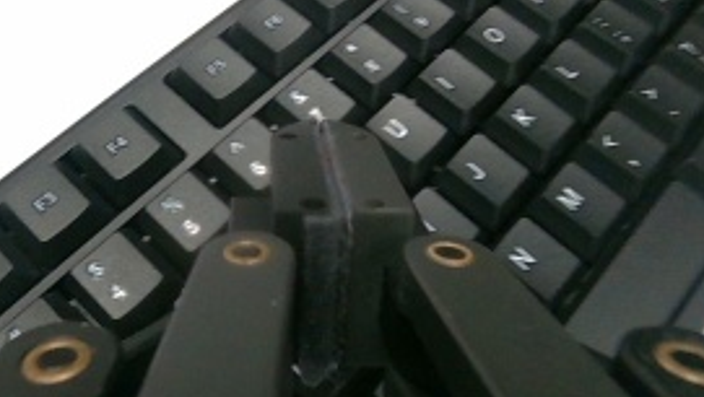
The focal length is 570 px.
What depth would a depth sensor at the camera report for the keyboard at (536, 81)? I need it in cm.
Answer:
14.2 centimeters.
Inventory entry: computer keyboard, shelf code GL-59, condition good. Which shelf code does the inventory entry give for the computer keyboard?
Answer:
The shelf code given is GL-59.
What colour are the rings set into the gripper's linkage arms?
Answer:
Brassy gold
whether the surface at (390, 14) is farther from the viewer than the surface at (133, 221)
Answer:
Yes.
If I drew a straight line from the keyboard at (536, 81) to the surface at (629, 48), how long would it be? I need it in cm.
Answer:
2.6 centimeters.
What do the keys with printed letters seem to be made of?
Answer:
They seem to be made of plastic.
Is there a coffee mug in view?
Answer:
No, there isn't
